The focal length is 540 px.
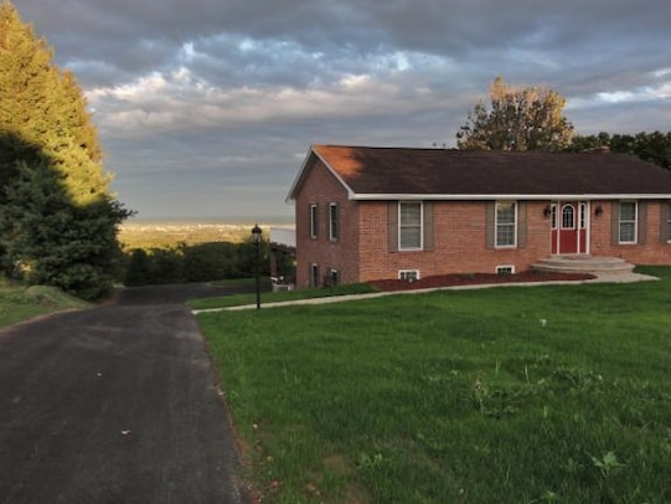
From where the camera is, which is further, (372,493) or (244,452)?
(244,452)

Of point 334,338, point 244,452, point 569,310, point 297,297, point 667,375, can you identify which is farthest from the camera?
point 297,297

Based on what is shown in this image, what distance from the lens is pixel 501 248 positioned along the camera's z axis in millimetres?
20129

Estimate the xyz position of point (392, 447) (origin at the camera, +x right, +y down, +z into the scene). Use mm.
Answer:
(480, 1641, 4549)

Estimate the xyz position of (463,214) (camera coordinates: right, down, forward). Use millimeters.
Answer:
(4619, -1366, 19570)

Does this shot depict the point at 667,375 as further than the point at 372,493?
Yes

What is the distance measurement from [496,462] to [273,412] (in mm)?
2302

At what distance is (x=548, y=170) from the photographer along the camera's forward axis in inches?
901

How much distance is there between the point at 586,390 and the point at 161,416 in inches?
178

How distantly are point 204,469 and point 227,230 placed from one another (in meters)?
50.2

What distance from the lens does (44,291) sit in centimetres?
1966

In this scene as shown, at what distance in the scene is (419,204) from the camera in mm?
19013

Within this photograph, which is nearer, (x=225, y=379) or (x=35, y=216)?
(x=225, y=379)

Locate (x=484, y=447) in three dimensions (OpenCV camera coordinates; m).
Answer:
(1.22, 1.60, 4.45)

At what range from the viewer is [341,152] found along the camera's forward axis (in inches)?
859

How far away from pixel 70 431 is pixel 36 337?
19.4 ft

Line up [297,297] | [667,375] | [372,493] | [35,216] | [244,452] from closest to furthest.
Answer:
1. [372,493]
2. [244,452]
3. [667,375]
4. [297,297]
5. [35,216]

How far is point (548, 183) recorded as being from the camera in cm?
2139

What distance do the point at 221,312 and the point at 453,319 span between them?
6.38m

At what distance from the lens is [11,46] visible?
89.0 feet

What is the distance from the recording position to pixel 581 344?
8.13 meters

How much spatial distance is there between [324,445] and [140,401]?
2.69 meters

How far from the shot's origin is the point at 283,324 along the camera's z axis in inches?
433
